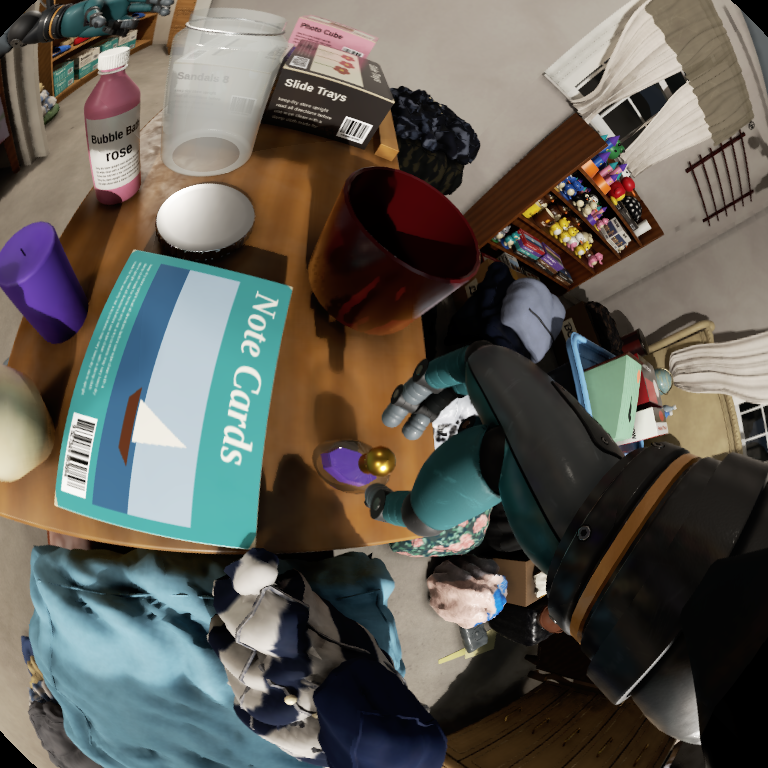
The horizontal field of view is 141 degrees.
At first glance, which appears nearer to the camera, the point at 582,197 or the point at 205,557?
the point at 205,557

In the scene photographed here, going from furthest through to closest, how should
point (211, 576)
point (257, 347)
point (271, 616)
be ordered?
1. point (211, 576)
2. point (257, 347)
3. point (271, 616)

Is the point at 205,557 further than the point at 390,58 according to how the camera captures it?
No

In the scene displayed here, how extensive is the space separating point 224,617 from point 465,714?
1.693 meters

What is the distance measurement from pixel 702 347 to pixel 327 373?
2.704 meters

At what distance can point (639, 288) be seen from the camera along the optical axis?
6.885 ft

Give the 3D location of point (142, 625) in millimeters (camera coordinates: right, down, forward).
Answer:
(-262, 262, 191)

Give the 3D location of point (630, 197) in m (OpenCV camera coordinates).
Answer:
(1.372, -1.038, 1.127)

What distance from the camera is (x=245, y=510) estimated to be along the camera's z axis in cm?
19.1

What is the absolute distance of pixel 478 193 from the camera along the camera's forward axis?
1.465m

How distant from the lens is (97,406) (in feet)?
0.512

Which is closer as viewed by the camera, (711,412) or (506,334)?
(506,334)

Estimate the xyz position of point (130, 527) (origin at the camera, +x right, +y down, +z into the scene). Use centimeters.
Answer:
(-17.1, 9.7, 14.6)

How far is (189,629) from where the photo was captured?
22.1 centimetres

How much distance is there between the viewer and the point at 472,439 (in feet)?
0.319

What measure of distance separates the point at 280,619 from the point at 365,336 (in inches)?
11.26

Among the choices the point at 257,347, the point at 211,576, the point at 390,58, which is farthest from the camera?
the point at 390,58

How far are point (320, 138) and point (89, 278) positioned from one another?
44.7 centimetres

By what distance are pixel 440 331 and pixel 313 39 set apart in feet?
4.253

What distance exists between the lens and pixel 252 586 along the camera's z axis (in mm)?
166

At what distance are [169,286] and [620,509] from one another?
29.6 cm

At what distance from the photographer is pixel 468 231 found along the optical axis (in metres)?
0.293

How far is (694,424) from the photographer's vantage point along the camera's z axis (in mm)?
1515
